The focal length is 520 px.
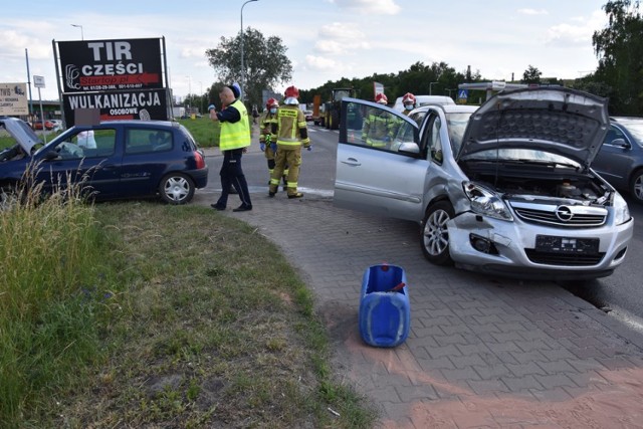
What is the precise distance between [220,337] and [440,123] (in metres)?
3.87

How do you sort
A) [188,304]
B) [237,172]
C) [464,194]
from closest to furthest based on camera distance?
[188,304]
[464,194]
[237,172]

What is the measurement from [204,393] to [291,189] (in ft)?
21.3

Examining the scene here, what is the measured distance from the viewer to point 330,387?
3.17m

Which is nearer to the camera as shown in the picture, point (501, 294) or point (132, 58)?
point (501, 294)

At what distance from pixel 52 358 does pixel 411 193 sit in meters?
4.16

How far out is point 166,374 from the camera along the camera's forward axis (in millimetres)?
3232

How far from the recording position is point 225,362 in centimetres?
335

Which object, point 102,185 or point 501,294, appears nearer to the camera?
point 501,294

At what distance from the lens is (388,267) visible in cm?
419

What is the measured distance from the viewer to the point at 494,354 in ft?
12.4

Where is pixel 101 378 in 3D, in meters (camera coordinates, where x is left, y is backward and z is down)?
(1.34, -3.18, 1.00)

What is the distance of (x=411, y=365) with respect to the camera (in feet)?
11.8

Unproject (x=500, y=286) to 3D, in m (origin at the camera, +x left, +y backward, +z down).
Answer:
(-1.78, -5.16, 0.72)

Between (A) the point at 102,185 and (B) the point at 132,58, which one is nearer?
(A) the point at 102,185

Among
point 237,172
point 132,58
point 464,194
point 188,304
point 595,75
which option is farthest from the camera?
point 595,75

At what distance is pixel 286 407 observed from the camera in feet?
9.61

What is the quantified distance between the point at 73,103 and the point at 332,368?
12.5 meters

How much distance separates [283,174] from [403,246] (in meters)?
3.90

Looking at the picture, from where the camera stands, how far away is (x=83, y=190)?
8.16m

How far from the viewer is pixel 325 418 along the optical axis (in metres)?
2.90

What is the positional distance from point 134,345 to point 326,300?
1.72 m

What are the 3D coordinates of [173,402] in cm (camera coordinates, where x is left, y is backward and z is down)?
(83, -289, 105)
